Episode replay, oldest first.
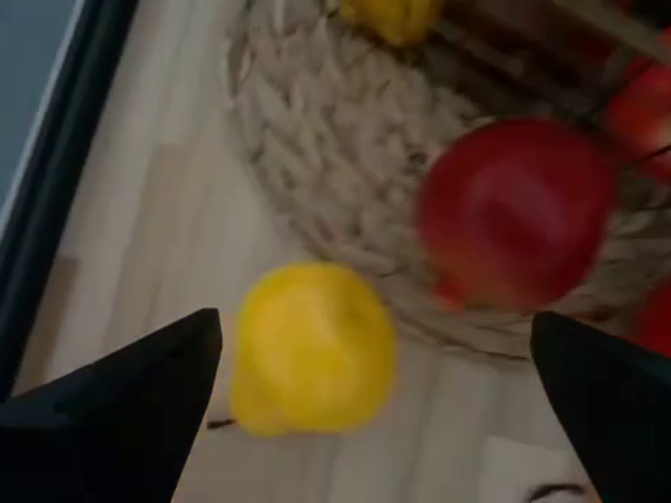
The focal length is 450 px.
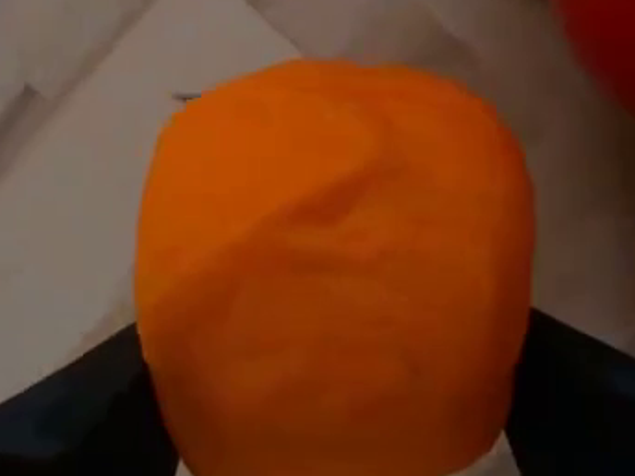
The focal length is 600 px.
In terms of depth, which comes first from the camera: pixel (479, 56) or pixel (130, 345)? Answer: Pixel (130, 345).
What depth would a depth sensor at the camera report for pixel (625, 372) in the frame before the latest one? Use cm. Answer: 8 centimeters.
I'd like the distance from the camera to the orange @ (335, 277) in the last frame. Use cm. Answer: 8 centimeters.
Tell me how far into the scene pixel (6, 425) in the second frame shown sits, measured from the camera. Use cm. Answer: 6 centimeters.
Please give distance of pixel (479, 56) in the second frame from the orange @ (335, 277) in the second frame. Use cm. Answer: 8 centimeters.
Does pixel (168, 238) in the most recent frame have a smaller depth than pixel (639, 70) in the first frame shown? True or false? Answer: True.
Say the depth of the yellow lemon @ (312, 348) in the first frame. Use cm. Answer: 17 centimeters.
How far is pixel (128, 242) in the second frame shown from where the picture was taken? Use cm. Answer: 15 centimeters.
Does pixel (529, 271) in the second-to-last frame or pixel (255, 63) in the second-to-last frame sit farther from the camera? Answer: Pixel (255, 63) in the second-to-last frame.
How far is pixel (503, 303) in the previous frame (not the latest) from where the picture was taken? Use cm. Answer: 18 centimeters.
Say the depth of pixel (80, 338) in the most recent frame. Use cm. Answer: 15 centimeters.
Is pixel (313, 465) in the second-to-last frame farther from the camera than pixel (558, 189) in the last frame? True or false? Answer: True.
